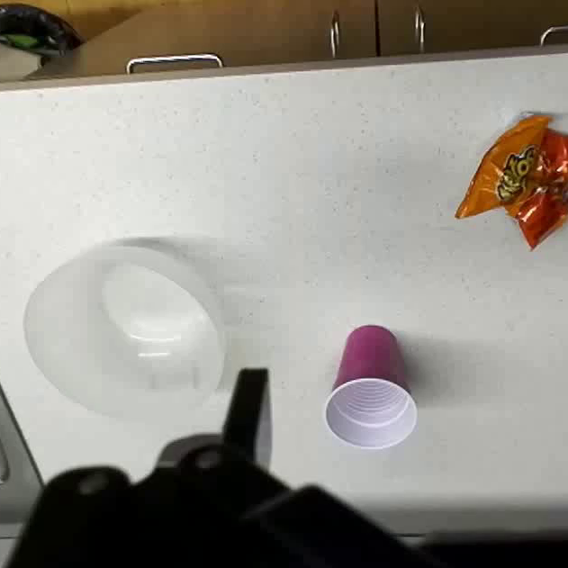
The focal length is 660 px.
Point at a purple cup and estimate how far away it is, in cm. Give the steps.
Position in the image: (372, 356)
Endpoints: (370, 325), (370, 448)
Apparent span = 448 - 325 = 123 px
Physical span ~ 13.2 cm
Depth = focal length * physical span / apparent span = 660 * 13.2 / 123 = 70.8 cm
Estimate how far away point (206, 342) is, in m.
0.733
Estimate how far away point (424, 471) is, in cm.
83.7
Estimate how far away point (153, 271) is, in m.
0.701
